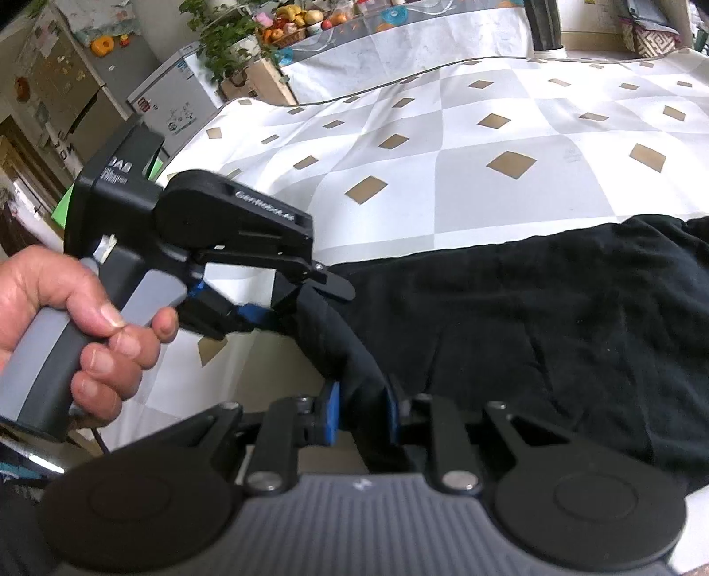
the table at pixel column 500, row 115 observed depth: 42.5 cm
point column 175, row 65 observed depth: 115.1 cm
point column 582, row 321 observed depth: 17.6 cm
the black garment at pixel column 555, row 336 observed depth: 18.0 cm
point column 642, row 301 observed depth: 15.8 cm
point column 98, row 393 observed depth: 10.4 cm
